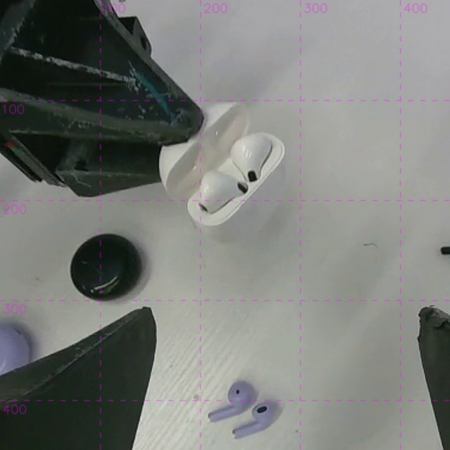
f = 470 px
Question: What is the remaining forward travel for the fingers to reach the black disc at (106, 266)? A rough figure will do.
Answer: About 12 cm.

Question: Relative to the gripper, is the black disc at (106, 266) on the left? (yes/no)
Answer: Yes.

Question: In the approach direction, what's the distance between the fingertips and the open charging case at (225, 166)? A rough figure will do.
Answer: About 6 cm.

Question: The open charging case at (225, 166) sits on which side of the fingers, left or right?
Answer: Left.

